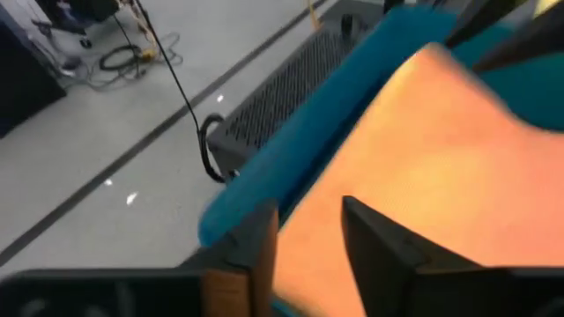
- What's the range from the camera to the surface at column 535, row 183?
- 18.4 cm from the camera.
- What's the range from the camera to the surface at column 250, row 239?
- 7.1 cm from the camera.
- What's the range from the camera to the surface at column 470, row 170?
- 19.6 cm from the camera.
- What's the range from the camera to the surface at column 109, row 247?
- 118.7 cm from the camera.
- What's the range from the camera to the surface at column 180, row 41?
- 216.6 cm from the camera.
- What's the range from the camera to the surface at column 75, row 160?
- 152.1 cm from the camera.
